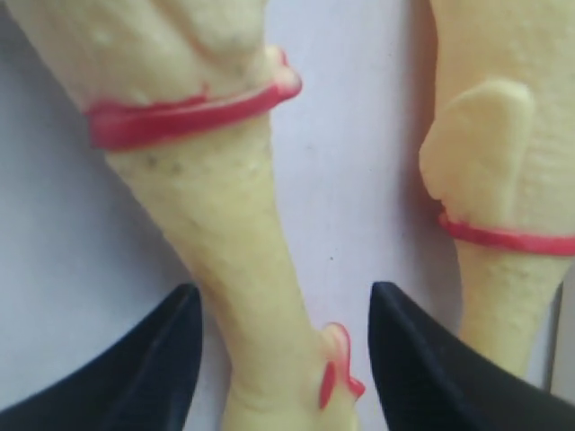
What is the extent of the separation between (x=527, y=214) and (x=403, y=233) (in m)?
0.055

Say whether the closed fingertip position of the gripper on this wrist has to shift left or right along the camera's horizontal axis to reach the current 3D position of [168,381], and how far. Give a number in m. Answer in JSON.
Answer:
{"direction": "left", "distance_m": 0.023}

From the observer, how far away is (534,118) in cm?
14.1

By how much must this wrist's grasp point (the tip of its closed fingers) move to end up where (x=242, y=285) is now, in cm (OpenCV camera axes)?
(-1.1, -0.9, -0.3)

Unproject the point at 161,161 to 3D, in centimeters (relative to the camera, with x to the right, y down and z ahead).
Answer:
(-2.7, -0.8, 9.7)

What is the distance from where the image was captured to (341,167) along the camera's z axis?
0.181m

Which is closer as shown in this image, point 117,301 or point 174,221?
point 174,221

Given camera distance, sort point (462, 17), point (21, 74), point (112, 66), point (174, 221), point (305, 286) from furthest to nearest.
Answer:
point (305, 286)
point (462, 17)
point (21, 74)
point (174, 221)
point (112, 66)

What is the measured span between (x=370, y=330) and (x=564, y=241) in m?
0.086

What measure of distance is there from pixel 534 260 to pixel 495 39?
0.077 metres

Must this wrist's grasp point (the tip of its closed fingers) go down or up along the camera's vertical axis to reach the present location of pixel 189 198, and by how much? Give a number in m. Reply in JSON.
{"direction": "up", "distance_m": 0.031}

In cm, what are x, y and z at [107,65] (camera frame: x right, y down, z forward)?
(-3.5, -2.6, 8.7)

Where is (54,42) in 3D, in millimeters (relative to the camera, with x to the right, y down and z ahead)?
(-47, -31, 91)

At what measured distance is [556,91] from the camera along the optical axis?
0.139 metres

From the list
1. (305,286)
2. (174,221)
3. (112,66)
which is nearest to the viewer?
(112,66)

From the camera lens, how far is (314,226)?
0.178 m

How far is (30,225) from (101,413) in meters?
0.093

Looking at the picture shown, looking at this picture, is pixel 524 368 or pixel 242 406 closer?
pixel 242 406

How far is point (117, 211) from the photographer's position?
146 millimetres

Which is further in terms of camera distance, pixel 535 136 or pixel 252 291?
pixel 535 136

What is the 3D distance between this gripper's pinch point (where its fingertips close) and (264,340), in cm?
1.4

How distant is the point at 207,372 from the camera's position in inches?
6.48

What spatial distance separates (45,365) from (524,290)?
16.3 centimetres

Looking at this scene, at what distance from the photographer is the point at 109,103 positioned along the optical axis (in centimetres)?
9.3

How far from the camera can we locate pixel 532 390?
0.070 meters

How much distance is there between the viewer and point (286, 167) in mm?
170

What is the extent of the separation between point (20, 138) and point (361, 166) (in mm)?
122
